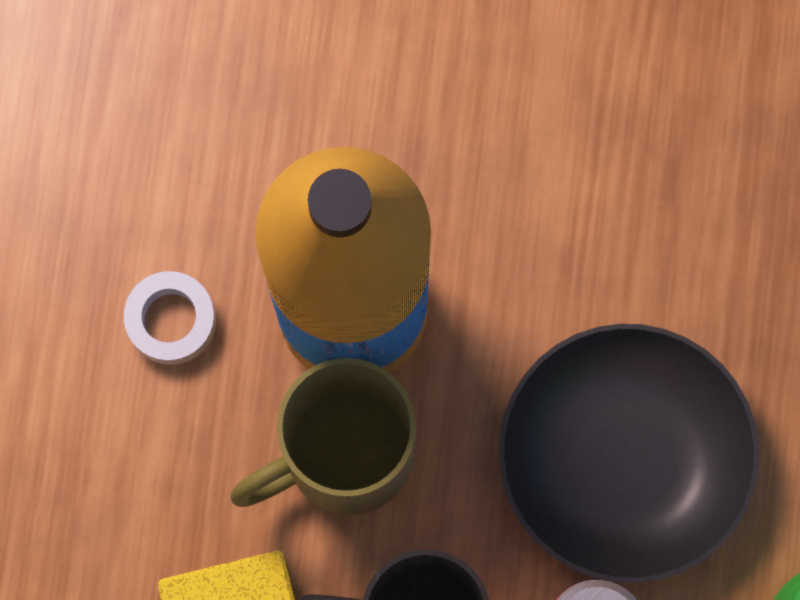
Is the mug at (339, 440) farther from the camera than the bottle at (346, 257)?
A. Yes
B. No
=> A
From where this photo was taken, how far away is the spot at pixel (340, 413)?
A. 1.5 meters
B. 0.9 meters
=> A
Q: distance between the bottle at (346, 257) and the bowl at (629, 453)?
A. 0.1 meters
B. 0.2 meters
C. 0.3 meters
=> C
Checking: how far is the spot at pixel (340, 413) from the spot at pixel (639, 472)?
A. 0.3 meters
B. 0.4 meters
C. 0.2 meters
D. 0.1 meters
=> C
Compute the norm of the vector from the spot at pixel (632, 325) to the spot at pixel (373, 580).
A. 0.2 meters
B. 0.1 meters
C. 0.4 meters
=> A
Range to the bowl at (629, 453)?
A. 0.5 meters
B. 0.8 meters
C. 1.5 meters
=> C
